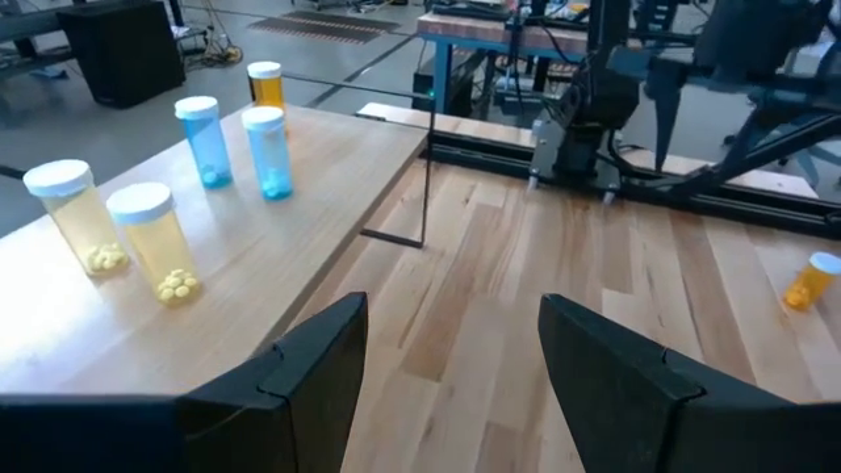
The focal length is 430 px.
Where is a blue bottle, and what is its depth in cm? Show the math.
Pixel: (197, 109)
Opposite edges: (194, 98), (212, 188)
Span in pixels = √((212 − 194)² + (188 − 98)²) = 92 px
Physical span ≈ 6.4 cm
Depth = focal length × physical span / span in pixels = 430 × 6.4 / 92 = 29.9 cm
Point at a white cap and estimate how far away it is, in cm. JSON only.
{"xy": [59, 178], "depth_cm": 20.8}
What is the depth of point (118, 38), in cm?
261.0
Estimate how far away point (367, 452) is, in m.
0.314
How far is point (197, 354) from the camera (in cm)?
20.9
